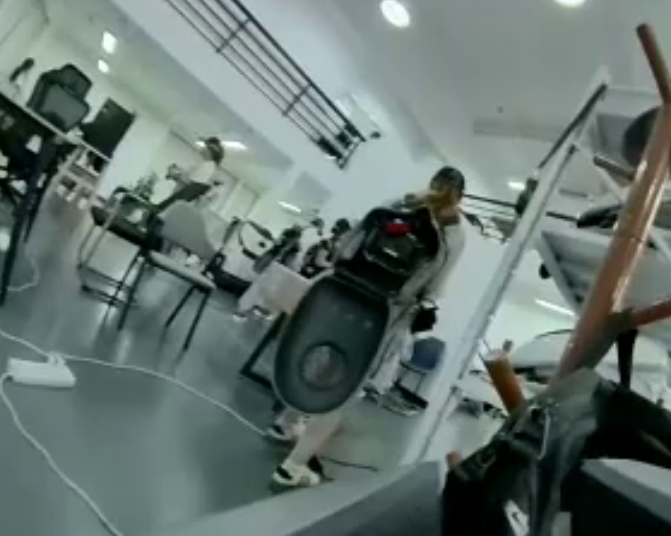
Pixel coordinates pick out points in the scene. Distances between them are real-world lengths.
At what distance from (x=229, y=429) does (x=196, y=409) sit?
0.177 meters

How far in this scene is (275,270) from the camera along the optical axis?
95.62 inches

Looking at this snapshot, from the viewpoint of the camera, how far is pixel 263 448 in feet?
5.448

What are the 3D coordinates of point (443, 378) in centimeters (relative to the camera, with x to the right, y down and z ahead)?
(21.5, 23.7, 73.1)

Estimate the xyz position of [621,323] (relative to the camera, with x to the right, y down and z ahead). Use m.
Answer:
(0.214, 0.043, 0.217)

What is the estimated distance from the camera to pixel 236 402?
202.5cm

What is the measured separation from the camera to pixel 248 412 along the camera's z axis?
1967 mm

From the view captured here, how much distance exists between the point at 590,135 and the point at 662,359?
71.5cm

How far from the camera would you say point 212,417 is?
1.745 metres

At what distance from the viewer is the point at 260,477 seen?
4.634 feet

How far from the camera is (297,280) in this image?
2.261 meters

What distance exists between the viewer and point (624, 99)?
2.373 ft

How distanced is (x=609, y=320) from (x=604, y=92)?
927 mm

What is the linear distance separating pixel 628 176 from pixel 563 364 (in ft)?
0.725

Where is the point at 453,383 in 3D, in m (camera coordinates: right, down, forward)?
(0.231, 0.244, 0.713)

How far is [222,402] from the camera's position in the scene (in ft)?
6.365
